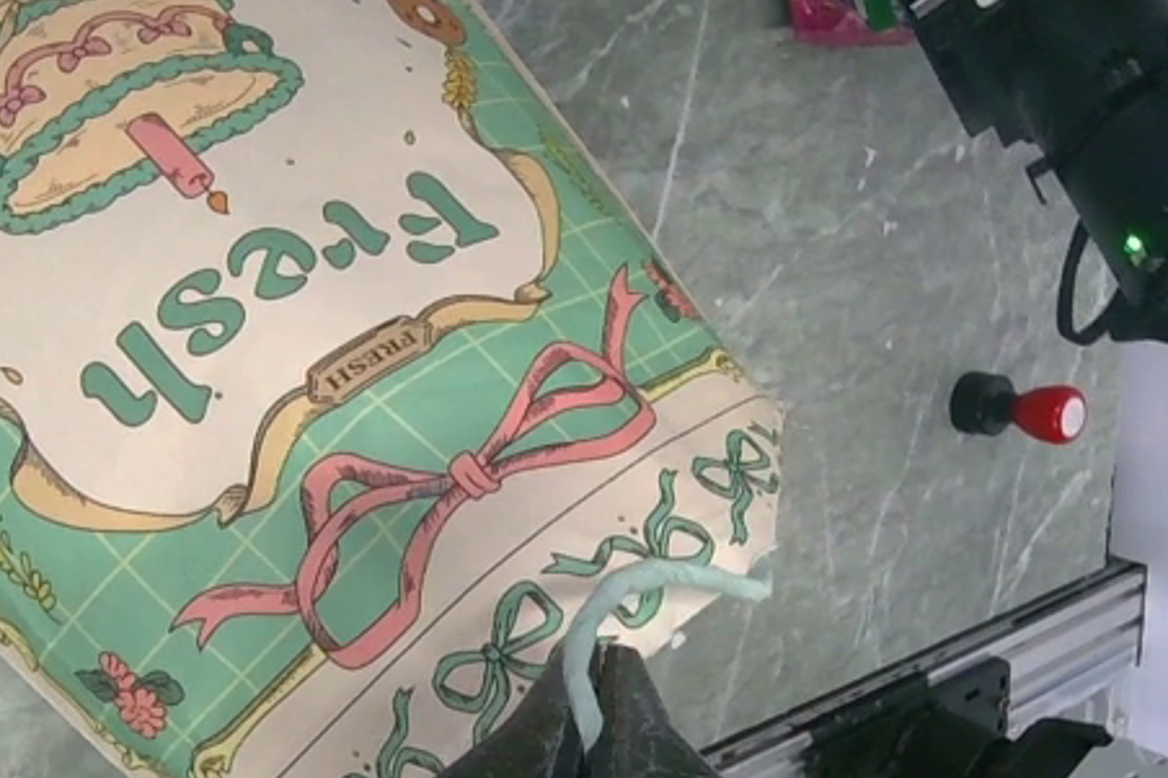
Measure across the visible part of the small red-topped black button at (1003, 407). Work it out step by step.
Real size ≈ 8.3 cm
Edges: (951, 399), (1086, 420)
Size in the image = √((1086 - 951)² + (420 - 399)²) = 137 px
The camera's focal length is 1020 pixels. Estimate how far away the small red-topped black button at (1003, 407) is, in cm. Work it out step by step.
Distance = focal length × real size / size in the image = 1020 × 8.3 / 137 = 61.8 cm
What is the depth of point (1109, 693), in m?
0.855
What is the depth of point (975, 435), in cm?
67.1
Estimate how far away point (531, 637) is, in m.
0.177
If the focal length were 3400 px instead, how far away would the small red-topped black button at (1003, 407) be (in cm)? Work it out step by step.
Distance = focal length × real size / size in the image = 3400 × 8.3 / 137 = 206.0 cm
